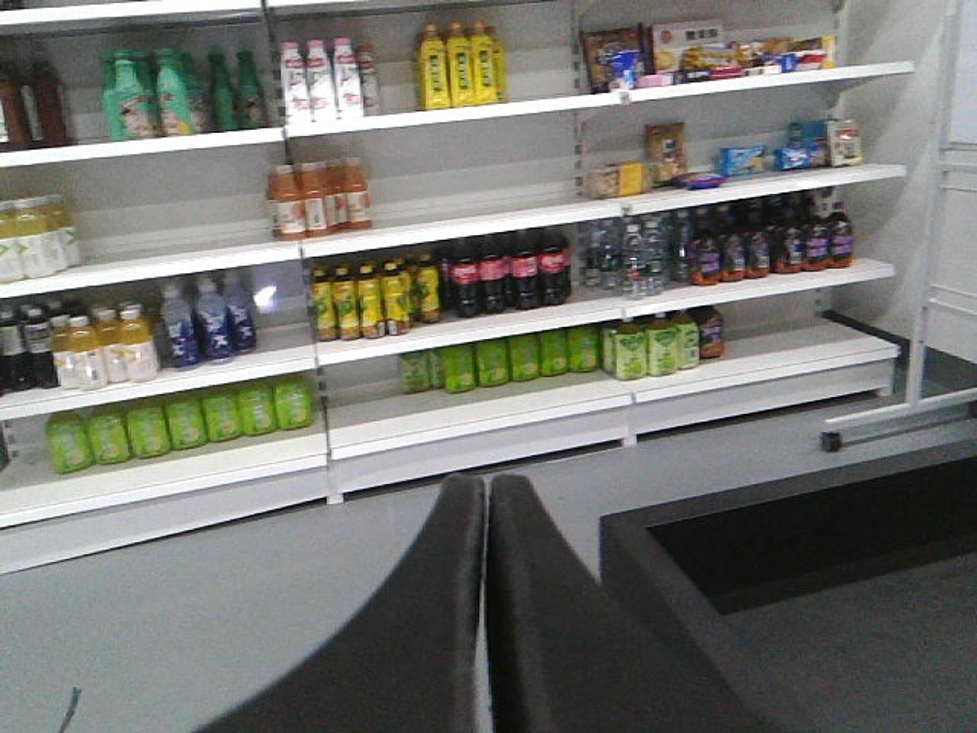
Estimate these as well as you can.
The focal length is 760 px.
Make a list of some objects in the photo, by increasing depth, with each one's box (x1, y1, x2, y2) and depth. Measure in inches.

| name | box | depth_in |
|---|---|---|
| green bottle | [156, 49, 195, 136] | 70.8 |
| green bottle | [180, 52, 212, 133] | 73.9 |
| white metal shelf | [0, 241, 301, 299] | 74.8 |
| yellow bottle | [418, 24, 452, 110] | 76.6 |
| yellow bottle | [446, 23, 476, 107] | 76.7 |
| blue bottle | [160, 283, 200, 370] | 76.9 |
| yellow bottle | [470, 20, 498, 104] | 77.5 |
| white metal shelf | [0, 414, 327, 527] | 77.7 |
| blue bottle | [195, 276, 234, 362] | 78.0 |
| green bottle | [208, 53, 238, 131] | 78.8 |
| green bottle | [85, 406, 131, 464] | 79.8 |
| green bottle | [44, 411, 95, 473] | 80.0 |
| green bottle | [235, 50, 269, 130] | 80.6 |
| blue bottle | [223, 270, 256, 353] | 81.2 |
| orange juice bottle | [343, 157, 372, 229] | 81.7 |
| white metal shelf | [0, 324, 316, 420] | 82.1 |
| dark cola bottle | [478, 237, 507, 315] | 85.1 |
| white metal shelf | [316, 258, 895, 366] | 88.0 |

